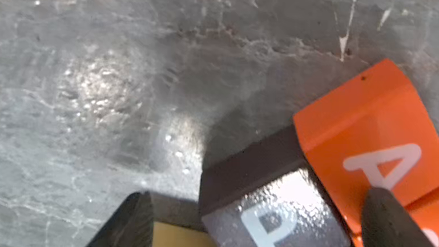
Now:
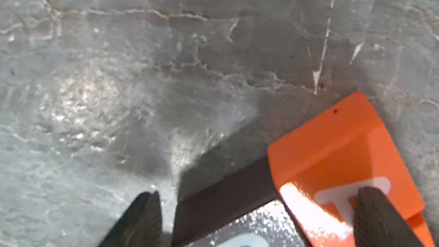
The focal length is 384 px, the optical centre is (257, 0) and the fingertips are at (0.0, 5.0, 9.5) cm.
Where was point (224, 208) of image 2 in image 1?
[250, 176]
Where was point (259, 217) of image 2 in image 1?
[286, 184]
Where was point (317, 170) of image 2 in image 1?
[345, 137]
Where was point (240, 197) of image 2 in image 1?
[266, 164]
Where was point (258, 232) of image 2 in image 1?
[285, 199]
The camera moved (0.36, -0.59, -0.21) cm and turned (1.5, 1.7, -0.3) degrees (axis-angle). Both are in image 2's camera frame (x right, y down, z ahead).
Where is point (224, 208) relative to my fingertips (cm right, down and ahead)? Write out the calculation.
Same point in image 1: (250, 176)
Lens distortion: small, but non-square pixels can throw off triangulation
Depth: about 9.9 cm
Right of the camera: about -0.9 cm
Down from the camera: about 5.0 cm
Offset = (right, down, depth) - fingertips = (-0.9, 5.0, 9.9) - (0.0, 5.0, 9.5) = (-0.9, 0.0, 0.4) cm
Between the fingers? yes
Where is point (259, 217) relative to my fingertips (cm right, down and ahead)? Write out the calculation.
Same point in image 1: (286, 184)
Lens distortion: small, but non-square pixels can throw off triangulation
Depth: about 9.5 cm
Right of the camera: about 0.0 cm
Down from the camera: about 5.1 cm
Offset = (right, down, depth) - fingertips = (0.0, 5.1, 9.5) - (0.0, 5.0, 9.5) = (0.0, 0.1, 0.0) cm
Between the fingers? yes
